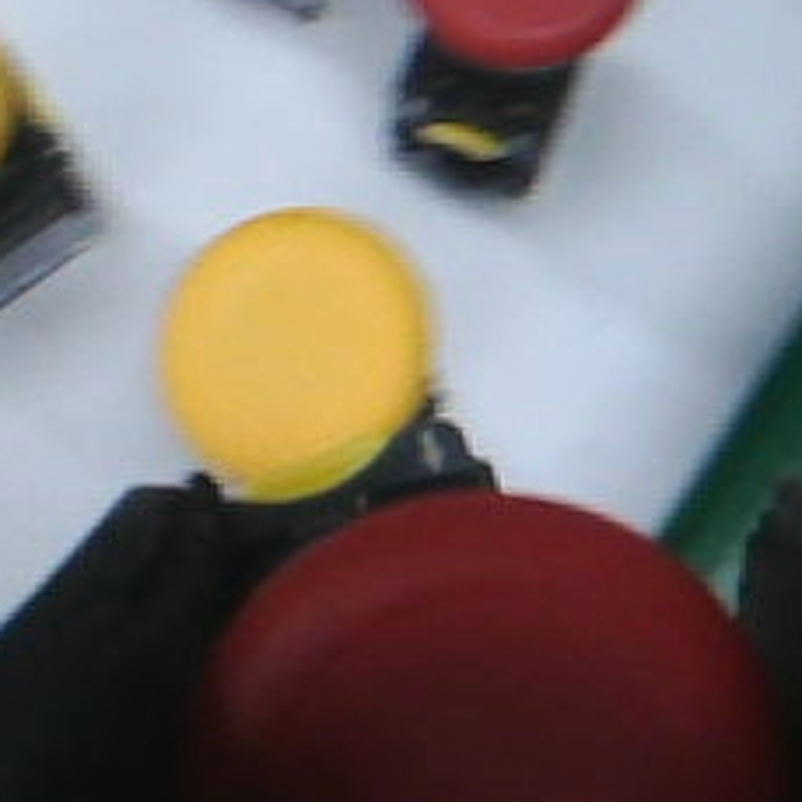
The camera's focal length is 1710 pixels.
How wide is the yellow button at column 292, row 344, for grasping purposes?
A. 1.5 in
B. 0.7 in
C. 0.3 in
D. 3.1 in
A

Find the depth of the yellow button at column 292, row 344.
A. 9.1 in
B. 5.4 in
A

